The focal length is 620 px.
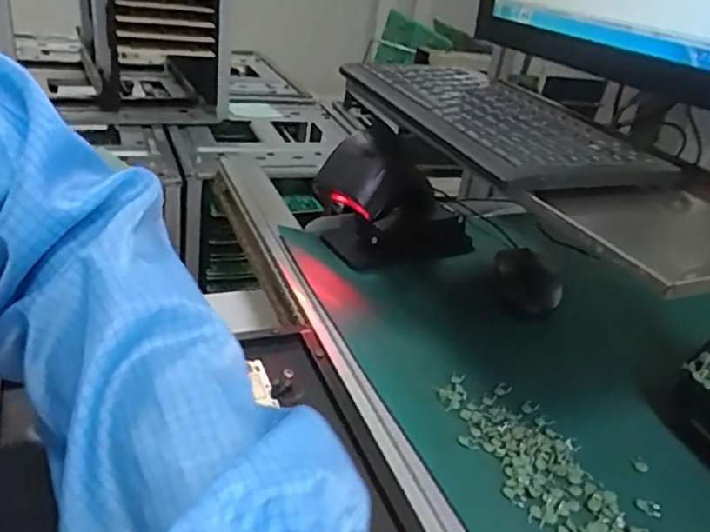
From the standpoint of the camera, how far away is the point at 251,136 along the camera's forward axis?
103.4 cm

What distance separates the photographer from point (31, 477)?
1.169 ft

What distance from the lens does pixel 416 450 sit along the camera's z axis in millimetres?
414

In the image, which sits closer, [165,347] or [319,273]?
[165,347]

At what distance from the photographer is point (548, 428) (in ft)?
1.46

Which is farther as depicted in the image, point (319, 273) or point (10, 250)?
point (319, 273)

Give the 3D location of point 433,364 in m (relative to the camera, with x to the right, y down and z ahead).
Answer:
(0.063, 0.080, 0.499)

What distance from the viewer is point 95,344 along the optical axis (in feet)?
0.81

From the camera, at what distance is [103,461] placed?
0.25 metres

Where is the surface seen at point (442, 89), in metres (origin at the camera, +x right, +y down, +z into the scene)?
(0.081, -0.164, 0.575)

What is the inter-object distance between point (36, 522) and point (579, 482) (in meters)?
0.33

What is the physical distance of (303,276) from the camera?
580 millimetres

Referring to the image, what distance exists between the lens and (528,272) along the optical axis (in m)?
0.61

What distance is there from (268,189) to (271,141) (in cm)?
30.4

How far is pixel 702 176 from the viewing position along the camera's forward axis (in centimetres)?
46.1

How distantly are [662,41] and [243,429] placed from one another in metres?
0.40

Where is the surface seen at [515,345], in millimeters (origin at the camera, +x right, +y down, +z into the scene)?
(139, 69, 537)

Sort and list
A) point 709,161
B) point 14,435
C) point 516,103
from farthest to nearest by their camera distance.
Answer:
point 516,103 > point 709,161 > point 14,435

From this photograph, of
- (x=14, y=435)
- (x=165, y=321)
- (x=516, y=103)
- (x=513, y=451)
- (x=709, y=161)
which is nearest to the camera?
(x=165, y=321)

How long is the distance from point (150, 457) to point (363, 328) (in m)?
0.31

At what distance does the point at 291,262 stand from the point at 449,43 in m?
0.50

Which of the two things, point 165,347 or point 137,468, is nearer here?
point 137,468

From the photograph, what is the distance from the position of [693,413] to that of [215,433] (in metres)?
0.36
